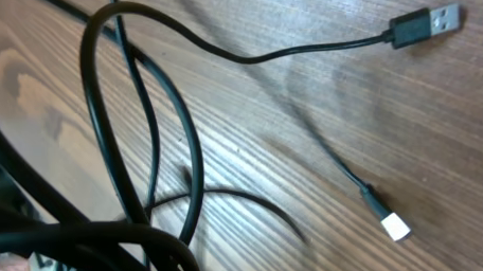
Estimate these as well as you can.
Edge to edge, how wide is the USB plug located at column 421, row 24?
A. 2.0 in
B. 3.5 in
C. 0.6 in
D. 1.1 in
C
